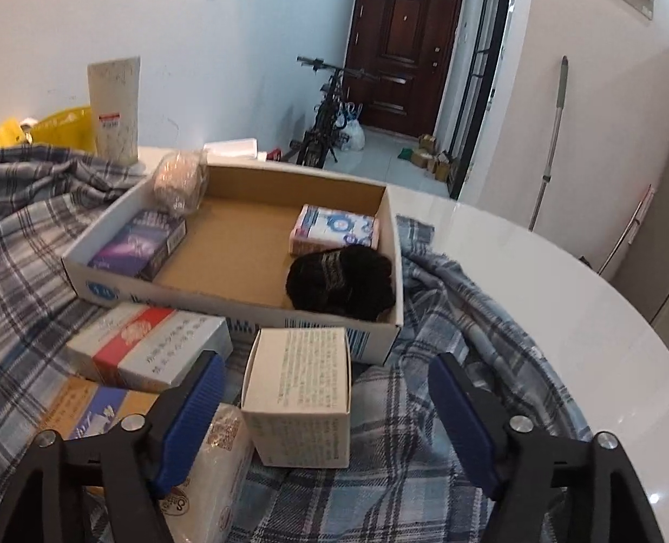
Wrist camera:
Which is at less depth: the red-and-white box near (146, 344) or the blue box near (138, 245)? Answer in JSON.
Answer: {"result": "red-and-white box"}
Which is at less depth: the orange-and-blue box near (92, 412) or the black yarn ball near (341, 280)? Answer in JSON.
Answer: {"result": "orange-and-blue box"}
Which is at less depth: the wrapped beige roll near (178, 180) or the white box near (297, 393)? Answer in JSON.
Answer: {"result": "white box"}
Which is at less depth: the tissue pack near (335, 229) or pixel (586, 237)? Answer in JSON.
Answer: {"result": "tissue pack near (335, 229)"}
